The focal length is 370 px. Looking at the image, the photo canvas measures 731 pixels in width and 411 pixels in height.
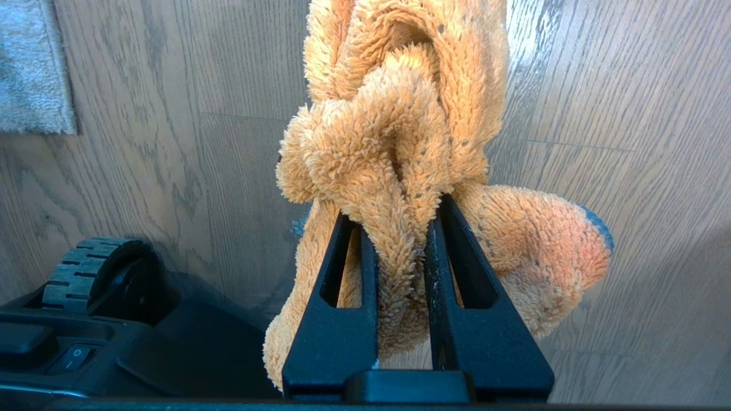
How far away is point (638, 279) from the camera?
506 millimetres

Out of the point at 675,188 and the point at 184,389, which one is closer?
the point at 184,389

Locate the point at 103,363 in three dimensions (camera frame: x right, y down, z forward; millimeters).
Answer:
(-223, 133, 305)

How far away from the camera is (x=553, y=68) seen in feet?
1.303

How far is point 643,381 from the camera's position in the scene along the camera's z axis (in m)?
0.583

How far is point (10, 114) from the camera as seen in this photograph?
429 mm

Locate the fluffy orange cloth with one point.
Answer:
(400,115)

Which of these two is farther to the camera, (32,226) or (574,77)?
(32,226)

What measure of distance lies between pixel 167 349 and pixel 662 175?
588mm

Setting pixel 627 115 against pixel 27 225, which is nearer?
pixel 627 115

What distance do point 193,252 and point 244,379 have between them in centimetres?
19.0

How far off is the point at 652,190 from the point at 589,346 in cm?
25.7

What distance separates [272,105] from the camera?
0.421m

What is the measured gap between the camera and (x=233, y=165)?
0.454 meters

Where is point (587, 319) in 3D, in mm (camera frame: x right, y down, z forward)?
(324, 167, 535)

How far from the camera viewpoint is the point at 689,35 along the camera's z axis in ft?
1.246

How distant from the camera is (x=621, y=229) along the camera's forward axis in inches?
18.68

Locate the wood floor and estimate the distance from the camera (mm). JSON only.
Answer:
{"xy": [628, 115], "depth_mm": 415}

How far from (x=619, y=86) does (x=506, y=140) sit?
0.132 m
